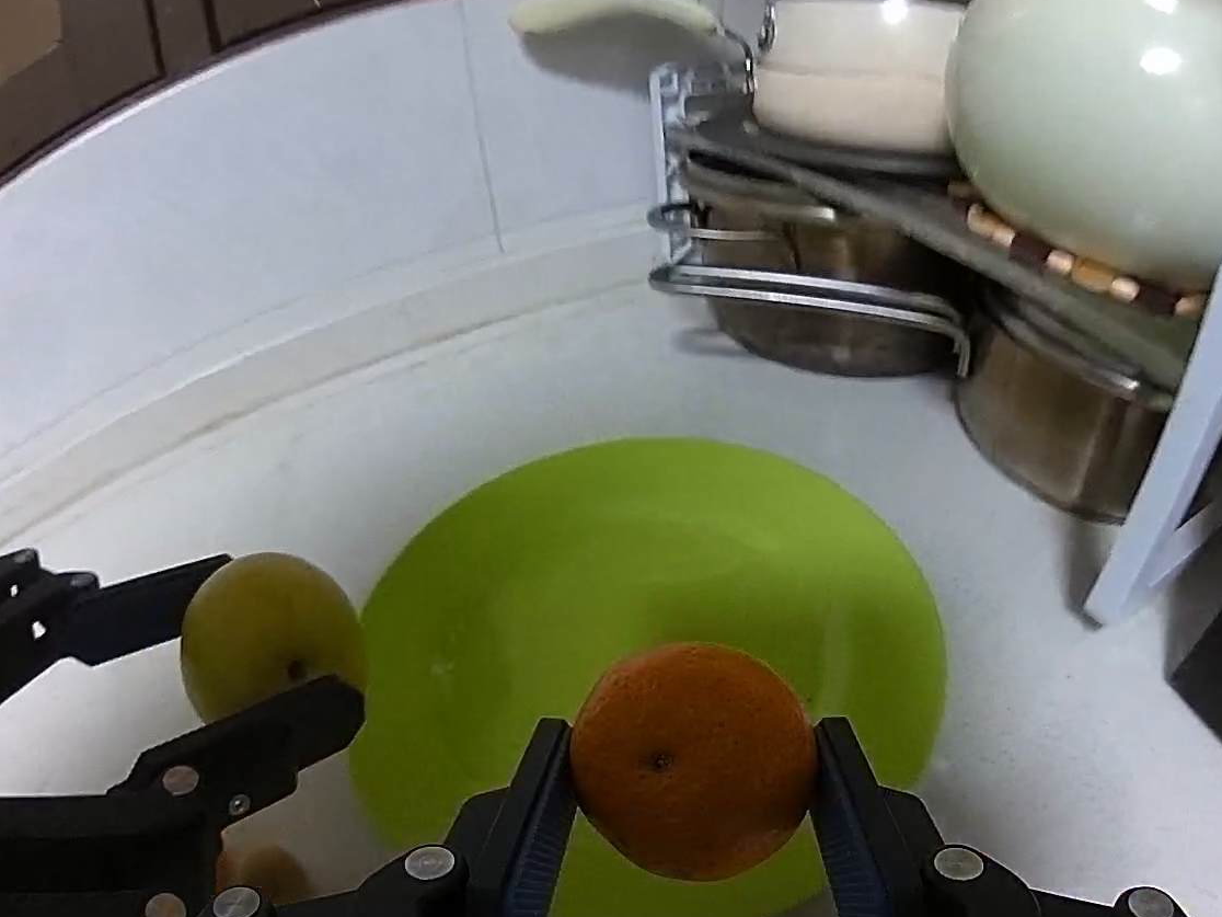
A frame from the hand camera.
Input: What's the straight distance from the orange seen at (x=691, y=756) over to the green apple seen at (x=272, y=622), in millimetres? Leave out the unit.
Output: 93
Input: Does a 20mm opening suffice to grasp the orange seen at (x=691, y=756) across its width? Return a boolean.
Output: false
Input: Figure out whether the white teapot seen at (x=1122, y=99) or the orange seen at (x=691, y=756) is nearer the camera.
Output: orange
Input: How far does the camera sit from the green apple seen at (x=272, y=622), in millimetres? Leave out the unit.
Output: 122
